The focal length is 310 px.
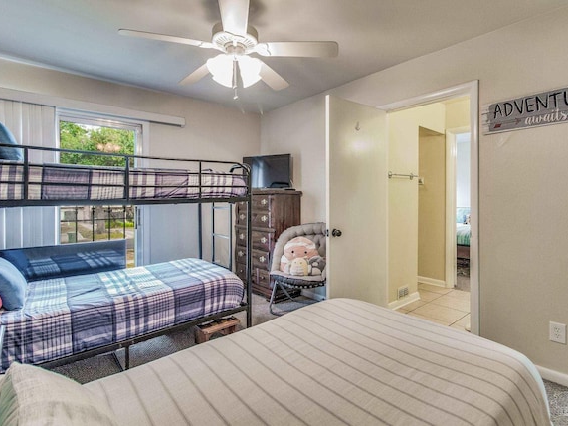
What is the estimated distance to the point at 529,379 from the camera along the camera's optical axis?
109 cm

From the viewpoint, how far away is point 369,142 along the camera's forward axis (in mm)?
2860

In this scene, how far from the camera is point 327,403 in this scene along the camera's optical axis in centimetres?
93

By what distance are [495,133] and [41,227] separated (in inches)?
157

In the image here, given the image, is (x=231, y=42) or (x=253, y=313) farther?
(x=253, y=313)

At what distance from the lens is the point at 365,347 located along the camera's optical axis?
4.14 feet

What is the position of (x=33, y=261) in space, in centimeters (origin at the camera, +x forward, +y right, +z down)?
(268, -217, 42)

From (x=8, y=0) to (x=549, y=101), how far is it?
352cm

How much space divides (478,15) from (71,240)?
13.2 feet

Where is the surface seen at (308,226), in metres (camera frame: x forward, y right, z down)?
(3.51, 0.29, 0.15)

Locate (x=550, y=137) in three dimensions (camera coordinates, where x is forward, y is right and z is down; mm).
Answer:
(2002, 1769, -498)

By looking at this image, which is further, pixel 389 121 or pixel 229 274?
pixel 389 121

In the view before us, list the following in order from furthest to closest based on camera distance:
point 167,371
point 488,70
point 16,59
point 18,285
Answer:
point 16,59
point 488,70
point 18,285
point 167,371

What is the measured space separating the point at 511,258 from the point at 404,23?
1.85 metres

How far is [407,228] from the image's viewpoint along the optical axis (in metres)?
3.58

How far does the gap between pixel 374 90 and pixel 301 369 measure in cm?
279

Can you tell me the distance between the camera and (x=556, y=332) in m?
2.00

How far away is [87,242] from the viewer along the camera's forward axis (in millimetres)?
3082

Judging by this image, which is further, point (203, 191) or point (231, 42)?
point (203, 191)

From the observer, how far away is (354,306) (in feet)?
5.69

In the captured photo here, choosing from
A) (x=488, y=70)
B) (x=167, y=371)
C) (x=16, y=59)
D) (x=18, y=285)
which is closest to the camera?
(x=167, y=371)

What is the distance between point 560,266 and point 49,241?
4197mm

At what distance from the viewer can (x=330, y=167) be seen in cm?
254
